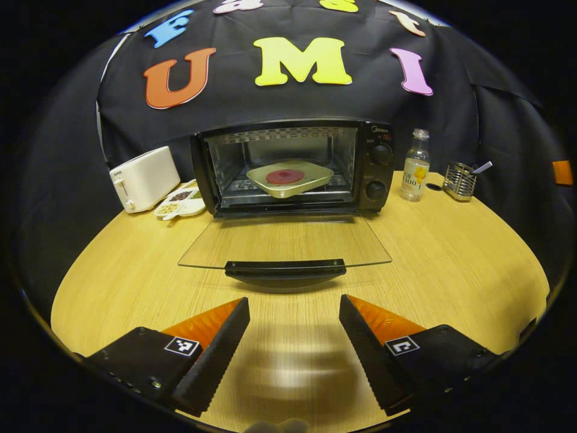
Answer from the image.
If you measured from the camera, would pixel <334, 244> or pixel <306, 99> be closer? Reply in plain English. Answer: Pixel <334, 244> sits closer.
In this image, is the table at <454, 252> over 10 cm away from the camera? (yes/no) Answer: yes
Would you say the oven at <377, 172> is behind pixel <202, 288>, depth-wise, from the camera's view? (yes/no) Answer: yes
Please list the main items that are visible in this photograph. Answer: A black toaster oven holding a tray, a white appliance, a small white dish, a clear bottle, a metal container, colored letters and two gripper fingers are visible on or around a table.
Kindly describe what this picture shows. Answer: The picture shows a wide-angle view of a gripper facing an open toaster oven on a light wooden table, with a black backdrop bearing colorful letters behind it.
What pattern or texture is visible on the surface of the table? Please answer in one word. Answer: Woodgrain
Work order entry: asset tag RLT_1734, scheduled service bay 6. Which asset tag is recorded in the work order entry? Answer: The recorded asset tag is RLT_1734.
